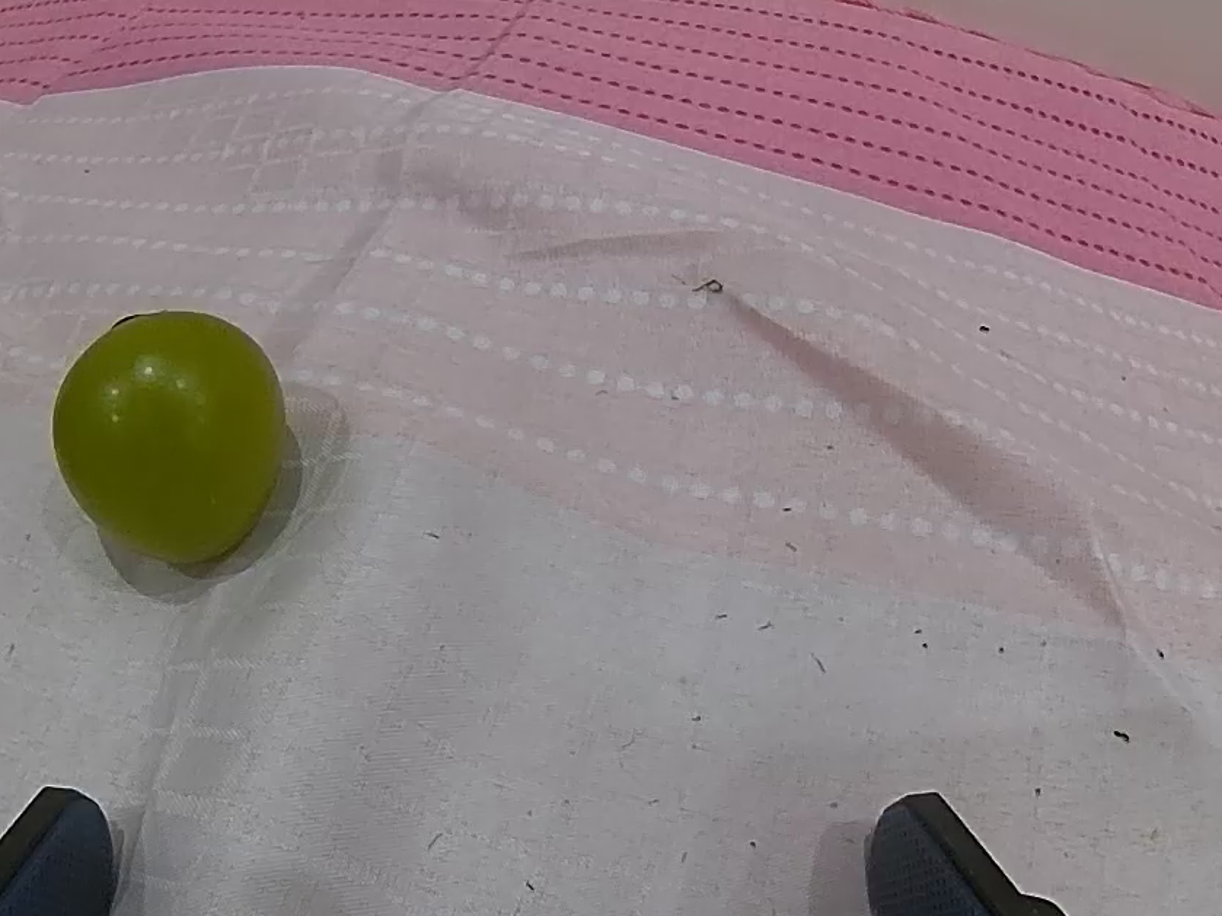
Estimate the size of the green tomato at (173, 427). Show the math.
Physical size ≈ 3.6 cm
Opposite edges: (116, 543), (227, 321)
Size in the image = √((227 − 116)² + (543 − 321)²) = 248 px
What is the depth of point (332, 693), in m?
0.121
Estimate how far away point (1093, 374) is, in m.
0.167
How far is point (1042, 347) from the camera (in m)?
0.173
